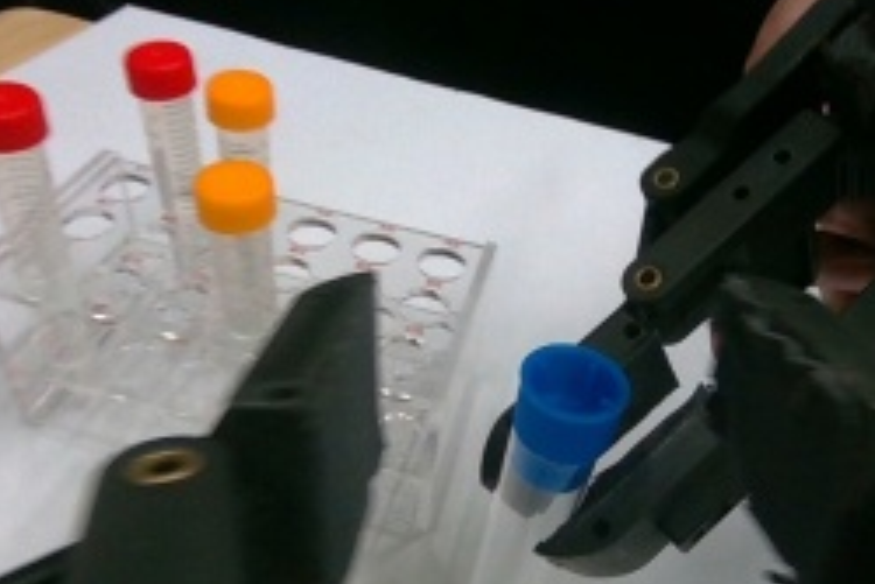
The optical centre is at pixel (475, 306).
<question>Using a camera-centered coordinate system with x right, y down, z forward, where is the blue-capped tube, in inches?</question>
<answer>(0.6, 0.5, 4.5)</answer>
